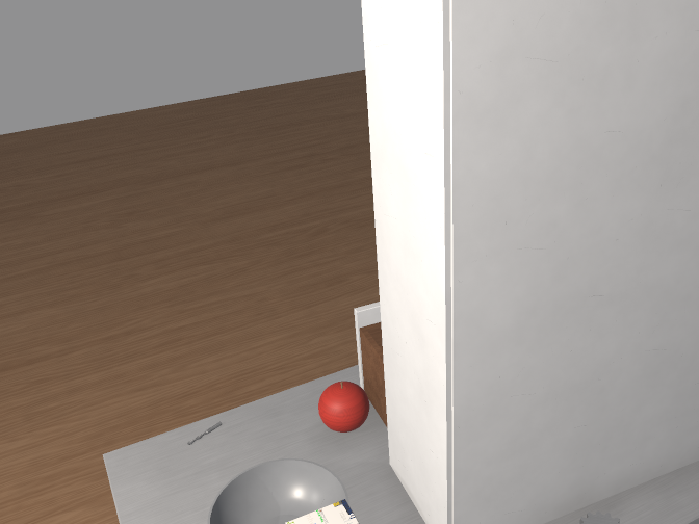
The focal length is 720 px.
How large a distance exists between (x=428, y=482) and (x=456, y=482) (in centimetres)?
7.1

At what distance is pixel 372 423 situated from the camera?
1069 millimetres

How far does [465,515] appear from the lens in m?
0.820

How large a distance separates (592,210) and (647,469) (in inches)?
16.61

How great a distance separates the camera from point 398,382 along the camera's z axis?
2.850ft

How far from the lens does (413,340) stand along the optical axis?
785 millimetres

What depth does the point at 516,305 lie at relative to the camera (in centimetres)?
70.5

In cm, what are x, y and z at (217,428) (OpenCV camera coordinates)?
(-19.7, 25.0, 108.7)

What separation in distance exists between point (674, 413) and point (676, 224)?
0.281 m

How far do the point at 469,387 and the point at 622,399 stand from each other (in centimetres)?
22.6

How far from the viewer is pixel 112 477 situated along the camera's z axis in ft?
3.334

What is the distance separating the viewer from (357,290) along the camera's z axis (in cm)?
269.8

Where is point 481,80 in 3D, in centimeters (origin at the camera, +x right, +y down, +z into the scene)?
(10.7, -14.8, 58.1)

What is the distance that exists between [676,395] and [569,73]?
0.470 meters

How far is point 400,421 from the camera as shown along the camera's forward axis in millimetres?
899

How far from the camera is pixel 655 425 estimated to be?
2.890 feet

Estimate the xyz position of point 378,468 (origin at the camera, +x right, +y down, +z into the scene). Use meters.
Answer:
(0.040, 0.285, 0.989)
